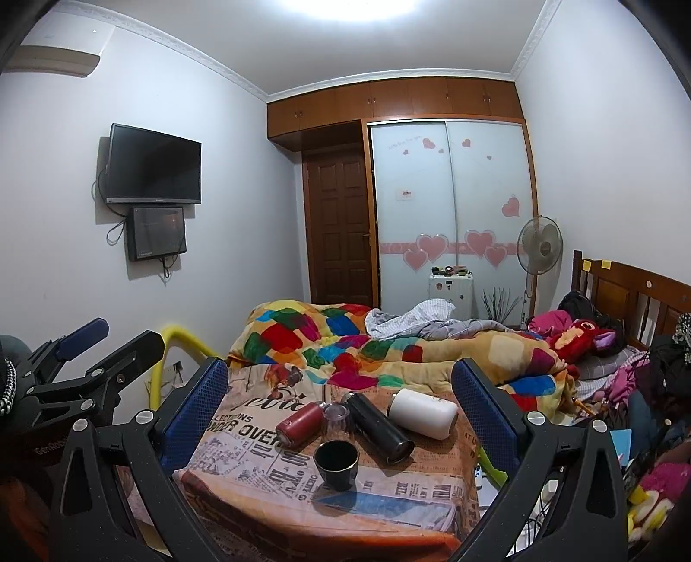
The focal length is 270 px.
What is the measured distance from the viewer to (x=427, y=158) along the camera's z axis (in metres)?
2.097

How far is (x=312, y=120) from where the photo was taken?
7.484 feet

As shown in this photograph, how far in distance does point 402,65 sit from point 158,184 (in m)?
2.252

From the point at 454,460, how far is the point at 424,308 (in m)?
0.930

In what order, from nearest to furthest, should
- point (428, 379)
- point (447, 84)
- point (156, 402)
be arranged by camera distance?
1. point (428, 379)
2. point (156, 402)
3. point (447, 84)

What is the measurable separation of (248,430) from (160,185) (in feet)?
4.640

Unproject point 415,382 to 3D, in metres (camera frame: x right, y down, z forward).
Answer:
(0.267, 0.326, 0.839)

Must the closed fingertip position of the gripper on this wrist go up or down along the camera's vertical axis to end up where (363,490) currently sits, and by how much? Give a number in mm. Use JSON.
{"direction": "down", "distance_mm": 326}

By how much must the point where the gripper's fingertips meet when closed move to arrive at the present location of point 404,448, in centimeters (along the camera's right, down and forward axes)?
(12.5, 26.5, 29.0)

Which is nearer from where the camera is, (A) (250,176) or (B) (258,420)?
(B) (258,420)

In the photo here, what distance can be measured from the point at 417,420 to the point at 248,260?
2096 mm

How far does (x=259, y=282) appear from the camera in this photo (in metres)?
2.462

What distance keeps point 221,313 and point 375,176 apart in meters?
1.766

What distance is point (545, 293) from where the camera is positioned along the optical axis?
179.2cm

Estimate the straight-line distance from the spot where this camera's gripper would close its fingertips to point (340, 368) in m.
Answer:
0.899

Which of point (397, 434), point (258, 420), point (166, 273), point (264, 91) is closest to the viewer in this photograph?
point (397, 434)

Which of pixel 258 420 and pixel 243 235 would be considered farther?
pixel 243 235

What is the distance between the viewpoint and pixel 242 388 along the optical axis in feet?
2.951

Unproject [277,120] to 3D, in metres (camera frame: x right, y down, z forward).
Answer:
(-0.629, -1.743, 2.384)

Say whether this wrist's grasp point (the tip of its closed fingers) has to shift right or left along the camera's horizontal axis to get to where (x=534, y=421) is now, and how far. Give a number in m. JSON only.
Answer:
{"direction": "right", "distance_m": 0.071}

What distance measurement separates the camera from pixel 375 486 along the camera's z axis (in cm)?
37.7

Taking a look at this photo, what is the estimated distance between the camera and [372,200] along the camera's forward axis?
230.7 cm

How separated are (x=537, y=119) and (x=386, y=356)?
2.261 m

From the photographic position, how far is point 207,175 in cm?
171.1

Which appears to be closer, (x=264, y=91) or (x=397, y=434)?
(x=397, y=434)

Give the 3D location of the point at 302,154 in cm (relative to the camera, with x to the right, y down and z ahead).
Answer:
(-44.0, -165.5, 305.1)

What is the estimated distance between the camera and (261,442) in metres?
0.510
